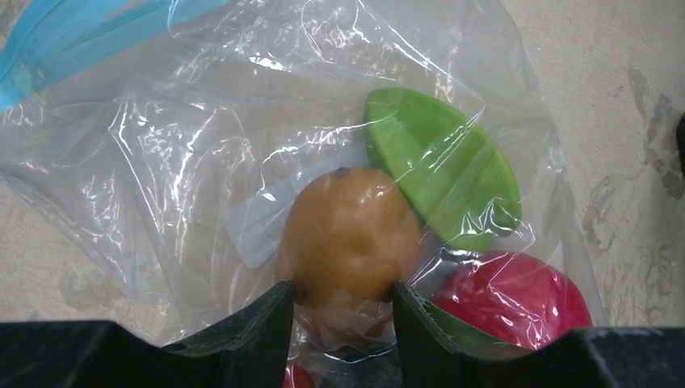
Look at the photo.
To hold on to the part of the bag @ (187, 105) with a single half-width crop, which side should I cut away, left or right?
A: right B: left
A
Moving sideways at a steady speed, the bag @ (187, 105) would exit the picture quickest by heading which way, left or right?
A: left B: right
A
